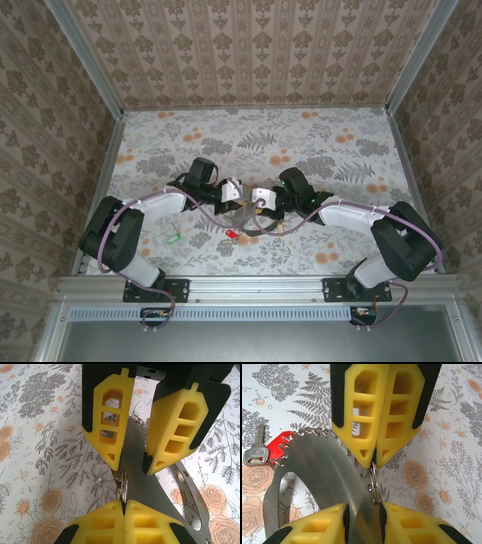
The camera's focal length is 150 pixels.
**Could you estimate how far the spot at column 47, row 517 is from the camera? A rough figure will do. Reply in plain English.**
The depth at the spot at column 47, row 517 is 179 millimeters.

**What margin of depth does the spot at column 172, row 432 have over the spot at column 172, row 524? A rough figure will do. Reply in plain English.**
From the camera, the spot at column 172, row 432 is more distant than the spot at column 172, row 524 by 25 millimeters.

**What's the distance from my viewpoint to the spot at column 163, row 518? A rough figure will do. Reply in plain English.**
The camera sees the spot at column 163, row 518 at a depth of 67 millimeters.

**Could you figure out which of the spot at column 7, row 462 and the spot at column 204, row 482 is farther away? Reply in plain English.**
Between the spot at column 7, row 462 and the spot at column 204, row 482, the greater distance from the camera belongs to the spot at column 7, row 462.

